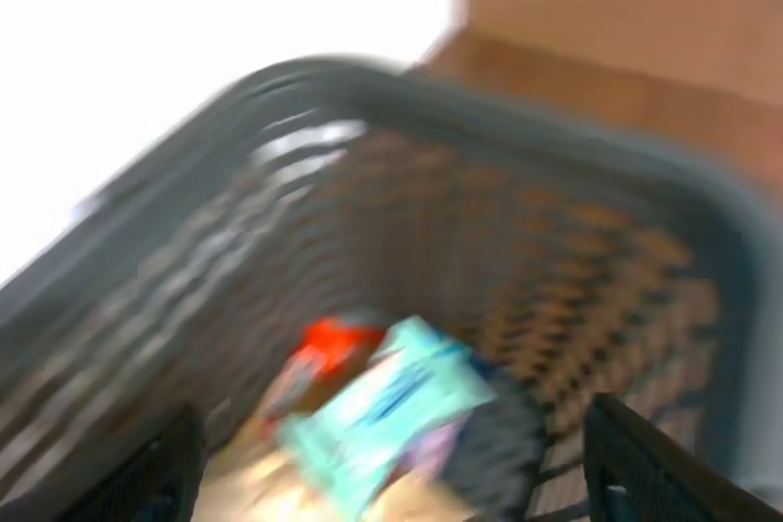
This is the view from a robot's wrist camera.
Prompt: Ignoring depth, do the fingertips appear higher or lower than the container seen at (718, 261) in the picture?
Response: Lower

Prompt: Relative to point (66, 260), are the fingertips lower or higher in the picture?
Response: Lower

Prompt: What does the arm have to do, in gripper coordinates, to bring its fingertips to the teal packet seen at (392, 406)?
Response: 1.5 cm right / 17.2 cm down / 18.9 cm forward

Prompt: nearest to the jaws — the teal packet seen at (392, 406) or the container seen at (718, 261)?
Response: The container

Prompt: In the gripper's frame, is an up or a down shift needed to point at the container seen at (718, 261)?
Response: Down

